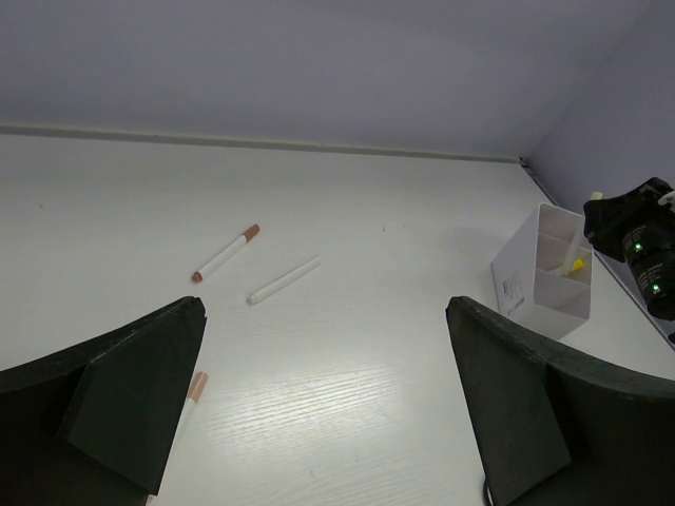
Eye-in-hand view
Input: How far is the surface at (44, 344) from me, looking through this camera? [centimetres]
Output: Approx. 39.9 cm
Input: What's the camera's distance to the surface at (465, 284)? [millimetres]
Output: Approx. 642 mm
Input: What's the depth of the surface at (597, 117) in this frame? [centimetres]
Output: Approx. 85.7 cm
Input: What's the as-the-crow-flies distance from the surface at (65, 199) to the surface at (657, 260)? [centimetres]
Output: Approx. 68.6 cm
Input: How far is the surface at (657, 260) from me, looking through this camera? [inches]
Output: Approx. 16.7 in
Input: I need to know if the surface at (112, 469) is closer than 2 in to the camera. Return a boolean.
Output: False
